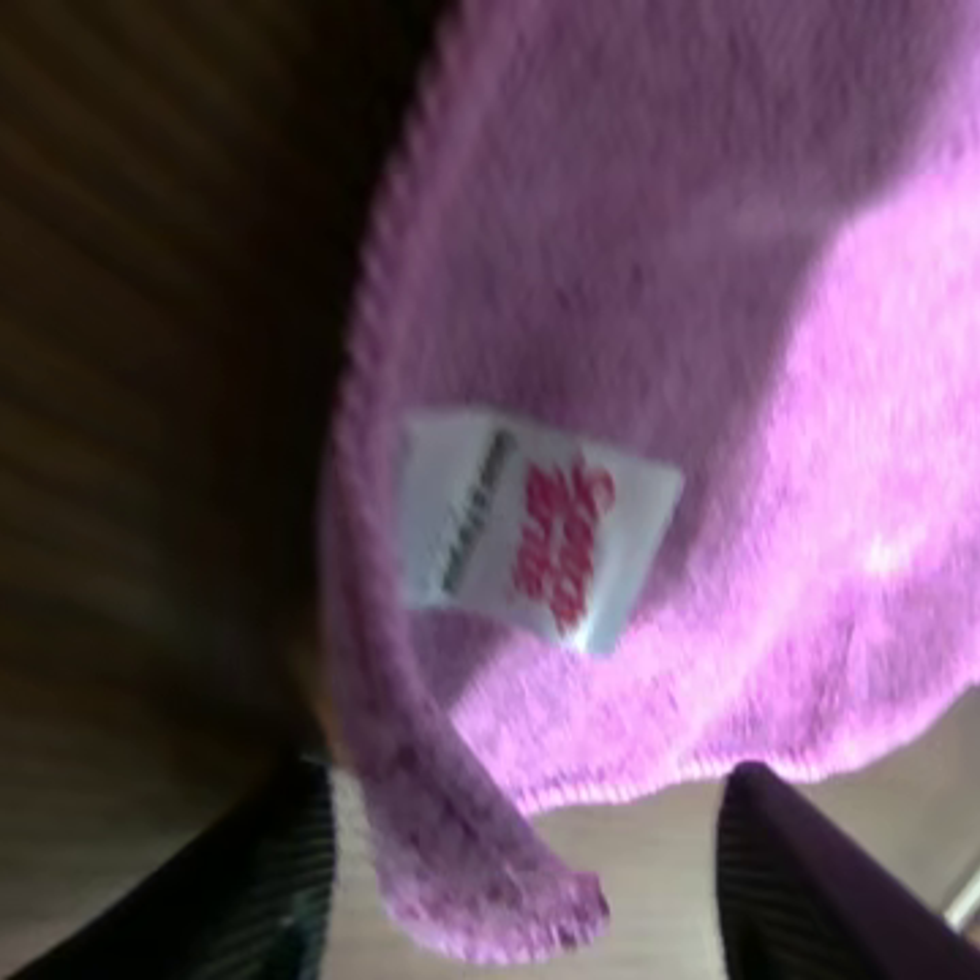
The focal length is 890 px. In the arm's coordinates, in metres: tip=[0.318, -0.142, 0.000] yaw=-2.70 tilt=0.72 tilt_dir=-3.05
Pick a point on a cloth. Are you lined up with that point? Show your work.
Cloth: at (847, 246)
Spot straight below the gripper: (505, 803)
Offset right in the picture ≈ 0.055 m
Offset up in the picture ≈ 0.045 m
Picture right, in the arm's axes = (cos(yaw), sin(yaw)) = (cos(-2.70), sin(-2.70)) = (-0.904, -0.427)
Picture up, in the arm's axes = (-sin(yaw), cos(yaw)) = (0.427, -0.904)
Move = offset right × picture right + offset up × picture up = 0.055 × (-0.904, -0.427) + 0.045 × (0.427, -0.904) = (-0.031, -0.064) m
Goal = tip + move = (0.318, -0.142) + (-0.031, -0.064) = (0.287, -0.206) m
Length of the move = √((-0.031)² + (-0.064)²) = 0.071 m
Lined up (within 0.02 m)? 0.071 ≥ 0.02, so no
